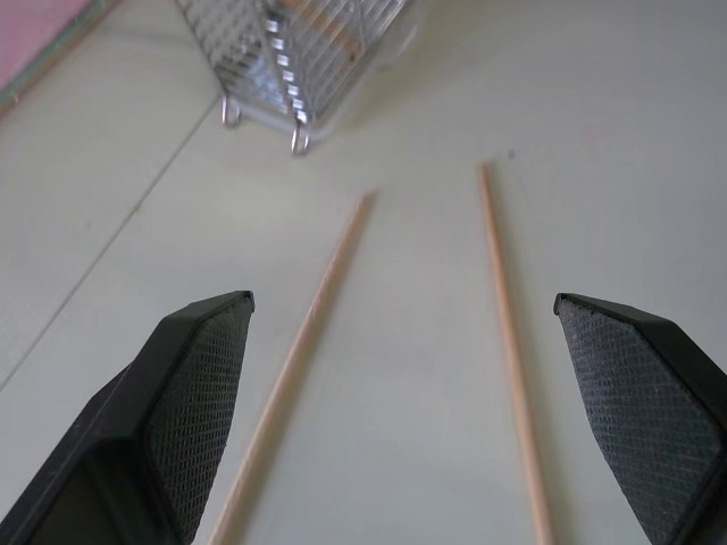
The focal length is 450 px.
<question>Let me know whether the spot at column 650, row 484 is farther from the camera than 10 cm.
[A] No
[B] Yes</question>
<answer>A</answer>
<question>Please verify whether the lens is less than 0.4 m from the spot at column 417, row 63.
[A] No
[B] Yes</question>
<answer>B</answer>
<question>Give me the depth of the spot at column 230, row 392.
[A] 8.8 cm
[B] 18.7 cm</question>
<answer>A</answer>
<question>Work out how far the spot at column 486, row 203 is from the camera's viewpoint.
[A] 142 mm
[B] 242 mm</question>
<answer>B</answer>
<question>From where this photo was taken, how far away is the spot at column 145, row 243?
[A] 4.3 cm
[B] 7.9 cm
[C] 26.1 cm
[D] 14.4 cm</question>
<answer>C</answer>
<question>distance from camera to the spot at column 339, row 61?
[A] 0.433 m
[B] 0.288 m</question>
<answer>B</answer>
